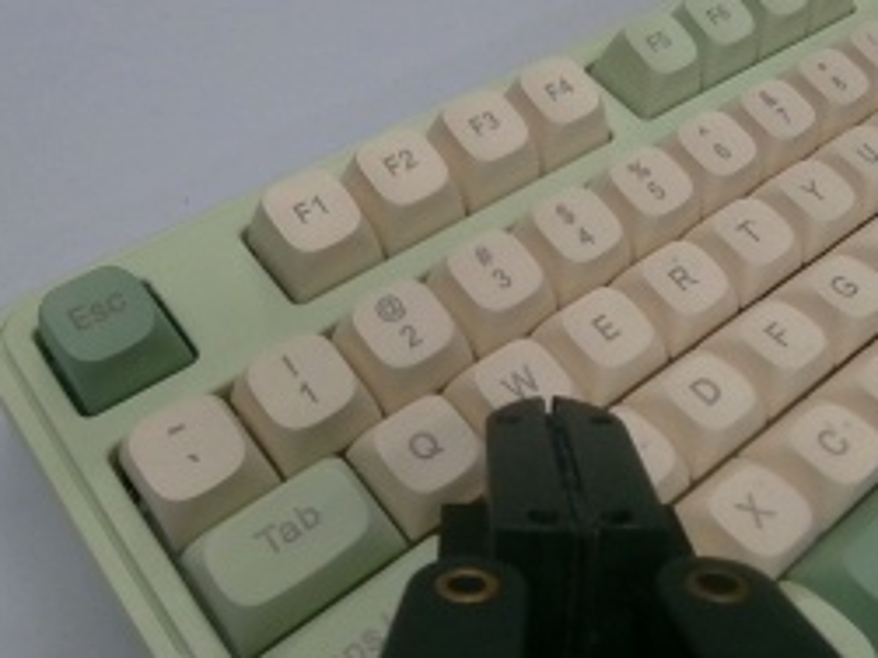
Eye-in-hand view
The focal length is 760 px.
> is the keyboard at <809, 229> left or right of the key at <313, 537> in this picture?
right
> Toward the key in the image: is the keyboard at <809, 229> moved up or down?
down
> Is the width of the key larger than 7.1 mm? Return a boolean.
true
